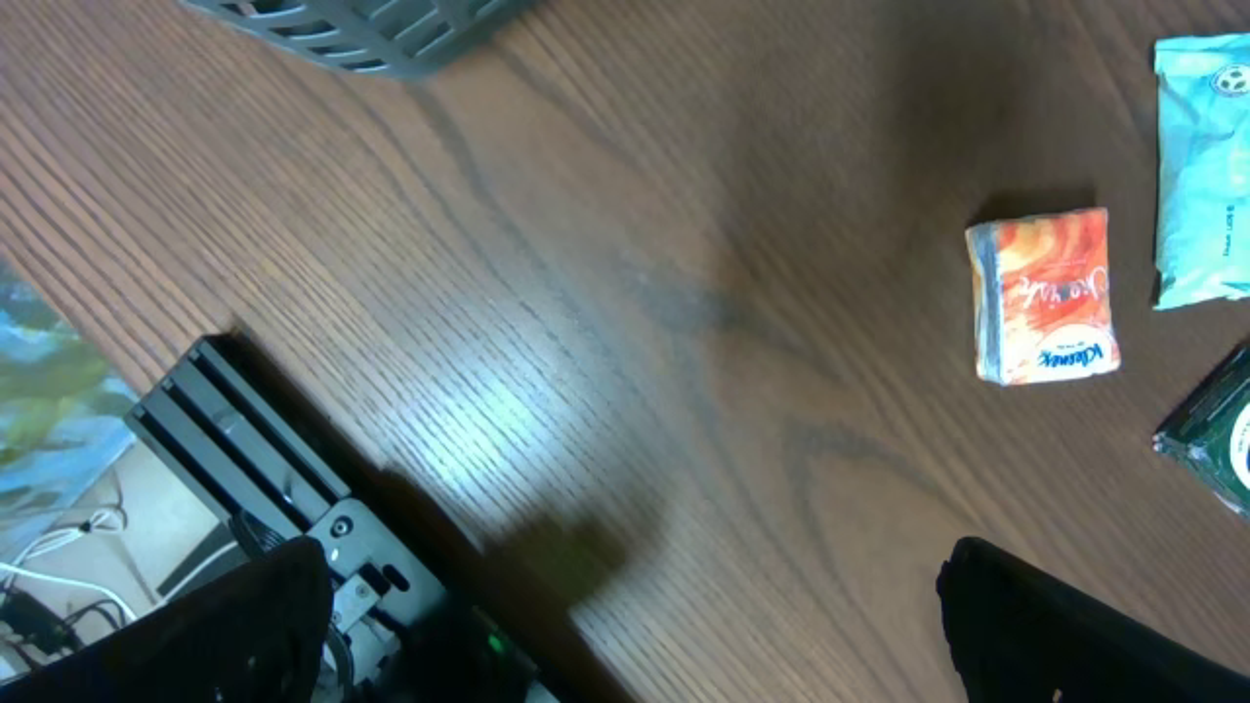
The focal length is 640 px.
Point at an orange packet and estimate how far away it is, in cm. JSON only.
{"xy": [1040, 254], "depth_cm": 26.9}
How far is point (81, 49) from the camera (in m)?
0.317
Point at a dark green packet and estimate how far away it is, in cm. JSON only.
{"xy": [1204, 430], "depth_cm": 28.7}
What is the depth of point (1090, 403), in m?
0.304
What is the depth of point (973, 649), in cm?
8.7
